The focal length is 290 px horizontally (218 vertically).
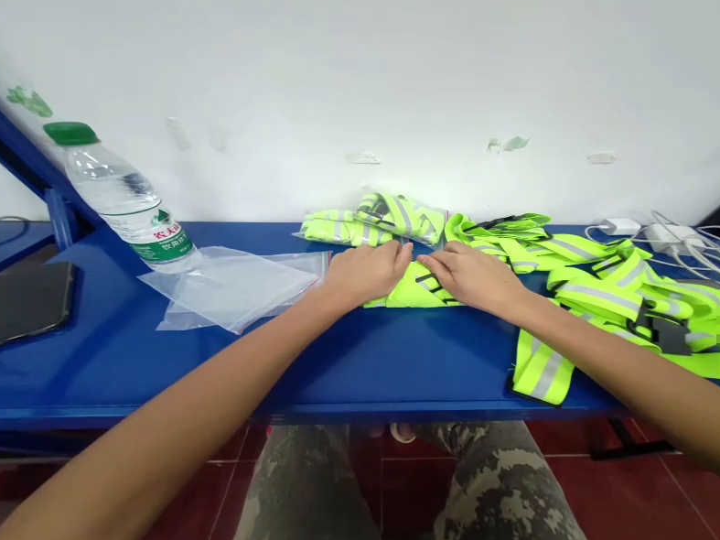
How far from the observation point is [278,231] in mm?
527

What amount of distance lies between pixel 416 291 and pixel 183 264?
312mm

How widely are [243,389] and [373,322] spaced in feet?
0.561

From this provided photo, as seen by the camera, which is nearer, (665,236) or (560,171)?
(665,236)

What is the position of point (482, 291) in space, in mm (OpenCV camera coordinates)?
(126, 29, 280)

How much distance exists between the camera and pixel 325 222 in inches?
17.84

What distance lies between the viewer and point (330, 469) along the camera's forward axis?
16.66 inches

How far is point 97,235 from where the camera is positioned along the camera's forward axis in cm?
55.6

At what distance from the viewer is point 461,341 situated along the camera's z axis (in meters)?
0.311

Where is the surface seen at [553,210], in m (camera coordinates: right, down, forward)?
(0.379, -0.153, 0.526)

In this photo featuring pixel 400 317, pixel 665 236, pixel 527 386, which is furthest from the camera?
pixel 665 236

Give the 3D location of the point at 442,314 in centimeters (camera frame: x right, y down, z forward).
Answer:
(10.3, 7.2, 34.1)

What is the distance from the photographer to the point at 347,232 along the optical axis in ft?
1.458

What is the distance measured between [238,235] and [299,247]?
0.121 meters

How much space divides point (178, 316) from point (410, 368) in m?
0.278

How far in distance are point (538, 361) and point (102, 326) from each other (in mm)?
936

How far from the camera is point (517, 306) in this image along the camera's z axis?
0.261m

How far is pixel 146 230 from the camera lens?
36.1cm

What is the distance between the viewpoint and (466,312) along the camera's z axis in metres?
0.334

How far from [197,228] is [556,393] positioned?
617mm

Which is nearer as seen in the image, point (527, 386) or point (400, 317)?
point (527, 386)

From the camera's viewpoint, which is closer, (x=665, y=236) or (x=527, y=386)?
(x=527, y=386)

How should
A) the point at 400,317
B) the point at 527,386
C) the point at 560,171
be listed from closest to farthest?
the point at 527,386 < the point at 400,317 < the point at 560,171
